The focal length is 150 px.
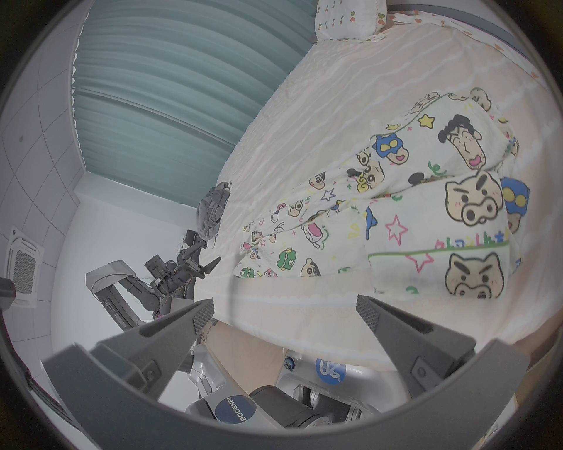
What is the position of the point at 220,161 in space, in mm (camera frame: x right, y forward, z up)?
(-790, 1799, 831)

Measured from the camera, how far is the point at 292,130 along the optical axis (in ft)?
1.476

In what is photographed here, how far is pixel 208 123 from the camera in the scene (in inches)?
53.01

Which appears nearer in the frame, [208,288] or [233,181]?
[208,288]

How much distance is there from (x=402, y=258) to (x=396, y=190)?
0.075 metres

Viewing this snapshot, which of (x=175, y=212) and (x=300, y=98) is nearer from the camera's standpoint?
(x=300, y=98)

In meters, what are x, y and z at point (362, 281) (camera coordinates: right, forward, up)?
(0.103, 0.172, -0.071)

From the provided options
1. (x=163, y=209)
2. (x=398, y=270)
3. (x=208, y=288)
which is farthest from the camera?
(x=163, y=209)

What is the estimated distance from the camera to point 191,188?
7.219 ft

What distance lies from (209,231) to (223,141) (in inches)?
48.96

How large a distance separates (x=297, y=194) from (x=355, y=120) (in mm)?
194

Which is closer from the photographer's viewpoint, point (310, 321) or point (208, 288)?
point (310, 321)

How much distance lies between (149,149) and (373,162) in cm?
242.2

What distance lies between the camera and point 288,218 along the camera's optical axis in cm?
30.0

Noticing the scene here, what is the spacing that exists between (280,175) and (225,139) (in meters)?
1.542

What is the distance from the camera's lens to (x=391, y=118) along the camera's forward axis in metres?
0.180

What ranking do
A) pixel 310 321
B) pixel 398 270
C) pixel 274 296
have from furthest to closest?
pixel 274 296 > pixel 310 321 > pixel 398 270

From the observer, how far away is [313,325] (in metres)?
0.209

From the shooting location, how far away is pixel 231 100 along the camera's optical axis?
46.07 inches

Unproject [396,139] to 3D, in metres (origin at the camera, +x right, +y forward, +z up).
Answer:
(0.146, 0.145, 0.108)

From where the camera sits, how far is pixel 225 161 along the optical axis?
5.932 ft

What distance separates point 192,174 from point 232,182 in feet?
4.779

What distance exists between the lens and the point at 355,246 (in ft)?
0.589
